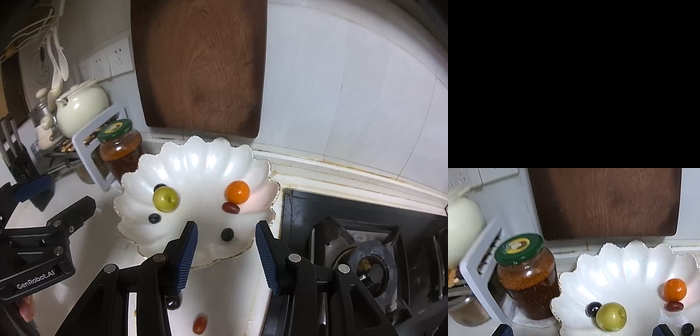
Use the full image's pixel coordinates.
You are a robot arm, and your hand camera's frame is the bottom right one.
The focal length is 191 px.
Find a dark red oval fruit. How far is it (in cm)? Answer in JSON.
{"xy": [674, 306], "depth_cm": 30.5}
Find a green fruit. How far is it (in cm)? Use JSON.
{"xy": [611, 316], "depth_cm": 27.8}
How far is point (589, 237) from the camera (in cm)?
36.5
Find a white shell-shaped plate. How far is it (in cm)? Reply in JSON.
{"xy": [631, 262], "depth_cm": 38.9}
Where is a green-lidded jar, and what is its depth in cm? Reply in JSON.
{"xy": [526, 277], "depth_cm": 27.9}
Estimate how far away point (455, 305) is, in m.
0.288
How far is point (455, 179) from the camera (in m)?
0.310
